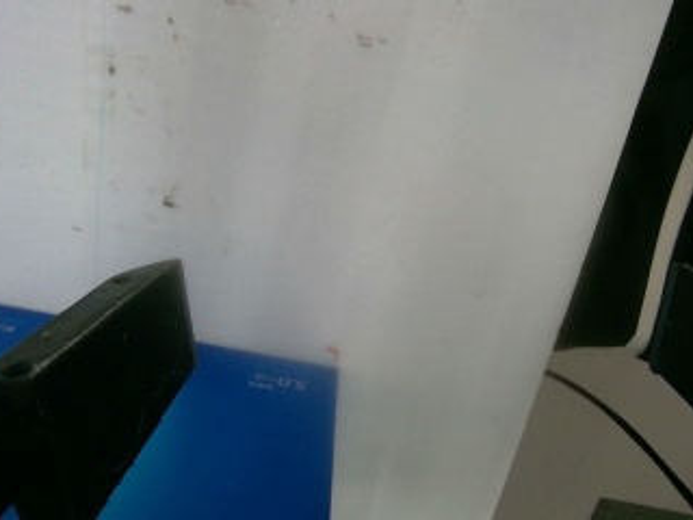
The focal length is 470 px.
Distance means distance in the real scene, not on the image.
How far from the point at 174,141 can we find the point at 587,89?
0.24 metres

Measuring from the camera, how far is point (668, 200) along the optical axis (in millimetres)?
356

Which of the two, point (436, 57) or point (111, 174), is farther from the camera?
point (111, 174)

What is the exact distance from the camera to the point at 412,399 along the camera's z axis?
12.68 inches

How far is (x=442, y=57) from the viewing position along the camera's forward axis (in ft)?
0.84

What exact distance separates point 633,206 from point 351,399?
0.27 metres

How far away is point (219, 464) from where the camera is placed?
0.21m

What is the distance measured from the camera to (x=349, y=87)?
0.26 m

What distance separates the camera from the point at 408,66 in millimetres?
259

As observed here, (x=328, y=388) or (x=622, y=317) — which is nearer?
(x=328, y=388)

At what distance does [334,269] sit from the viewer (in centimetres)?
29.4

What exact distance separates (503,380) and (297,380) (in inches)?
5.57

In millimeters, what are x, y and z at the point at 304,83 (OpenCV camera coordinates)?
(-23, -98, 262)

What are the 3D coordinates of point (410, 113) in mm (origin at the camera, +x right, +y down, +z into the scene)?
(37, -83, 266)

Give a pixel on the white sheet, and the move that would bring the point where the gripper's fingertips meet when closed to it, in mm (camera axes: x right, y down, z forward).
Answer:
(349, 163), offset (-14, -64, 162)

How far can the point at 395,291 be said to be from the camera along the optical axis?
298mm

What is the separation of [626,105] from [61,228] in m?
0.34

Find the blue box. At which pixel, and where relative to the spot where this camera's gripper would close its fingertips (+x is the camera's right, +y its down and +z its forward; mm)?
(241,432), offset (-68, 77, 121)

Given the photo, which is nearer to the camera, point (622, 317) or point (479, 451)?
point (479, 451)
